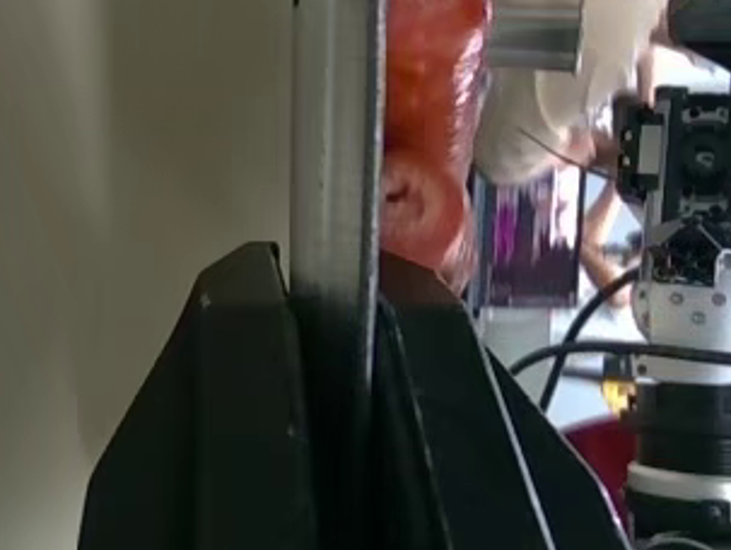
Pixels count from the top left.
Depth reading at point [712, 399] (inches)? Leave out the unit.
17.5
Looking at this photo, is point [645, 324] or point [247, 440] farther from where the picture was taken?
point [645, 324]
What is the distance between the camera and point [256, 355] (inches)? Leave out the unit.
2.7
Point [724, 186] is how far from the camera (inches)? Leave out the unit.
15.1
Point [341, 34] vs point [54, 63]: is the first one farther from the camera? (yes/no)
No
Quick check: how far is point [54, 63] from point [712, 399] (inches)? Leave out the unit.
15.2
